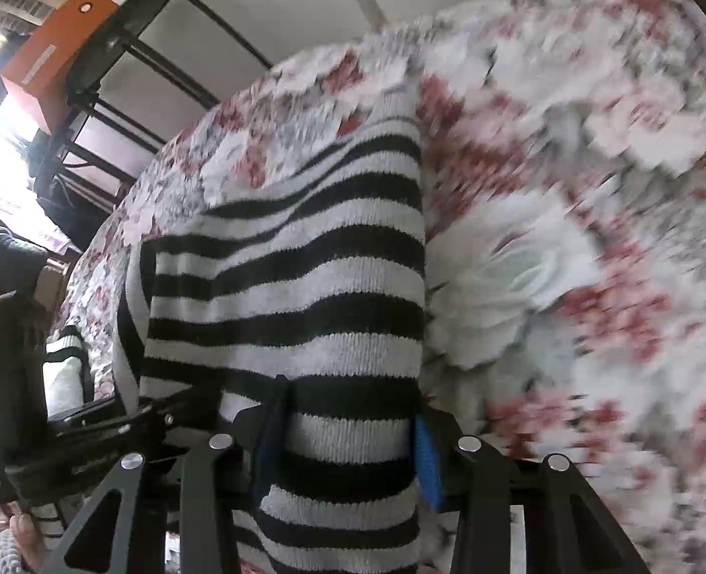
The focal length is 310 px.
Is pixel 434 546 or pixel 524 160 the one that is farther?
pixel 524 160

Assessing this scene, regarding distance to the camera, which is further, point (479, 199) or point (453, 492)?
point (479, 199)

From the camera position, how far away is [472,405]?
4.92 inches

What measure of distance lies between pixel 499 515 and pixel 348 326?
76 mm

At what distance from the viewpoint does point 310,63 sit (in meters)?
0.29

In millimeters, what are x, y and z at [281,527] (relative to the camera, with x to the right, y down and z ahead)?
(-26, 87, 85)

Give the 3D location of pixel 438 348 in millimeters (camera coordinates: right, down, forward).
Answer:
(41, 29, 141)

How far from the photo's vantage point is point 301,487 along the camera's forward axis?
8.7cm

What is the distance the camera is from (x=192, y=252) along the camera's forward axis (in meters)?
0.19

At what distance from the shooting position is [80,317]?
1.326 ft

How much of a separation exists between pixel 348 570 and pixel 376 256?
4.65 inches

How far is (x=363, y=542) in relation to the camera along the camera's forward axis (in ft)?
0.26

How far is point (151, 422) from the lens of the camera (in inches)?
5.34

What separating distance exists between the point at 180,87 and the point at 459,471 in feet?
3.24

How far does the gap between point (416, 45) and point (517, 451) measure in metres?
0.28

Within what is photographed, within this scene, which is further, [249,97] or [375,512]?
[249,97]

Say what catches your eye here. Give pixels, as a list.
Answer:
- orange box (54, 50)
- black metal rack (121, 31)

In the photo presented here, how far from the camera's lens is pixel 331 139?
23.2cm
